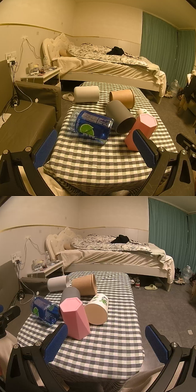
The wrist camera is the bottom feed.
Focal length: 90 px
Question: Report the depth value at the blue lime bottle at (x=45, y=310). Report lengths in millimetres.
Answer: Depth: 225 mm.

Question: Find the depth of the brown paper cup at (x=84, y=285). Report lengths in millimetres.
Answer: Maybe 332 mm.

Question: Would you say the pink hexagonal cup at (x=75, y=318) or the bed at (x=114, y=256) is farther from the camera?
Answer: I think the bed.

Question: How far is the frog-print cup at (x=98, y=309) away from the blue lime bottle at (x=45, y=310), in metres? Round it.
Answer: Approximately 0.15 m.

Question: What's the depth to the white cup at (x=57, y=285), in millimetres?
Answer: Roughly 392 mm.

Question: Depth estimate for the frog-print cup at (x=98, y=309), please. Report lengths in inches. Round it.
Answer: It's 9 in away.

